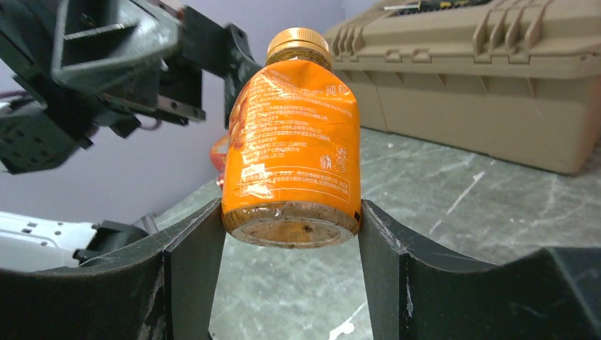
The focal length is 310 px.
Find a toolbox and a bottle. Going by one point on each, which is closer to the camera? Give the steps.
Toolbox: pixel (472, 78), depth: about 40.4 cm
Bottle: pixel (290, 201), depth: about 11.7 cm
Comparison: 11.7 < 40.4
Closer to the camera: bottle
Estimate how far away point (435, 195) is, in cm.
45.3
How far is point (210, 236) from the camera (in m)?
0.118
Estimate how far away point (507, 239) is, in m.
0.360
